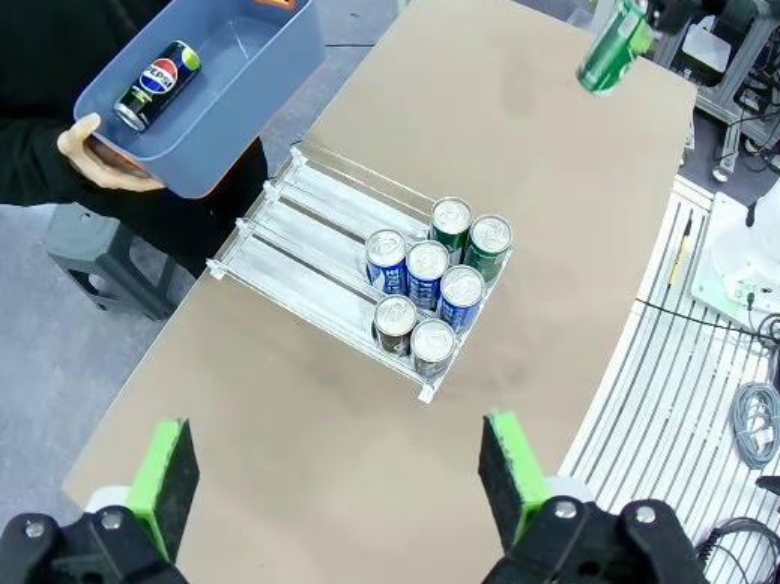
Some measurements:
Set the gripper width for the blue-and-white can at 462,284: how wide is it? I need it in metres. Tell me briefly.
Around 0.047 meters across.
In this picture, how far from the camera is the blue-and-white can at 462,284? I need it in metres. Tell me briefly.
Looks like 0.617 meters.
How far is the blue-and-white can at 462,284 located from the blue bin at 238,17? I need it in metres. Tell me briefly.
Roughly 0.470 meters in a straight line.
